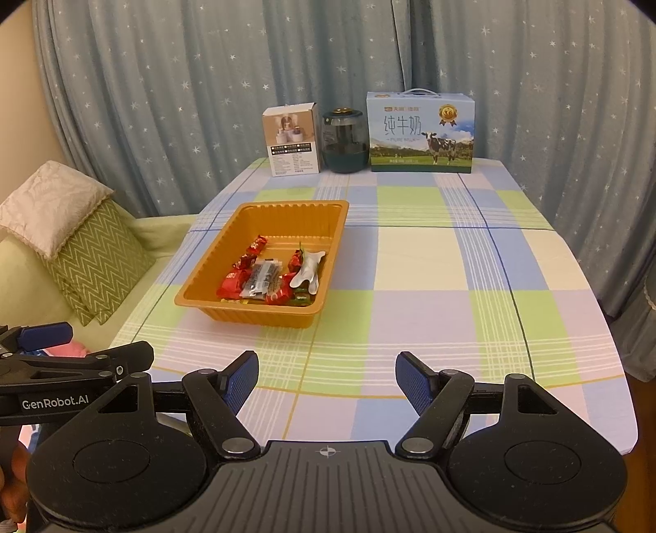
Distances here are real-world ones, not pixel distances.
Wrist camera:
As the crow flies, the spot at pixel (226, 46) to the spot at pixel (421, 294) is 96.4 centimeters.
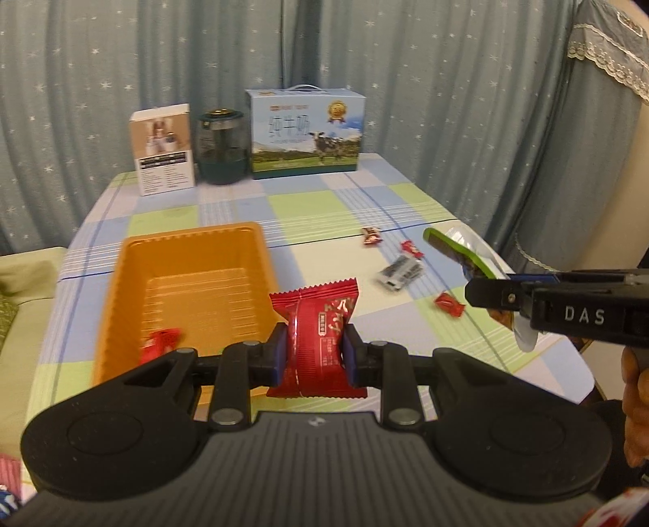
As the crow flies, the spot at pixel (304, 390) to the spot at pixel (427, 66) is 104.2 centimeters.
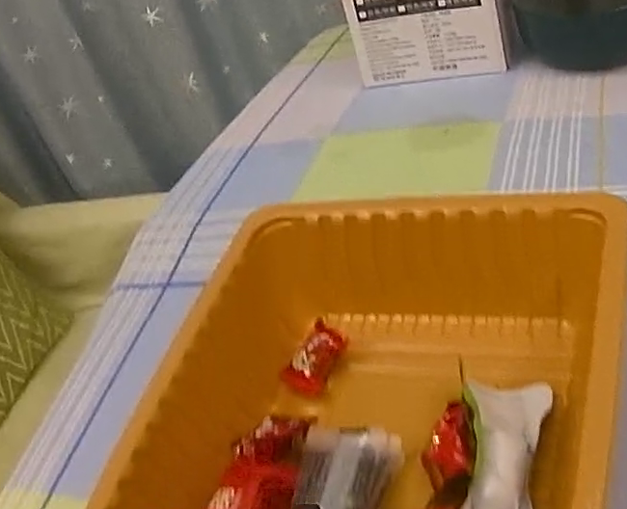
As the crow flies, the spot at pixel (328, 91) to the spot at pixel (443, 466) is 46.4 centimeters.
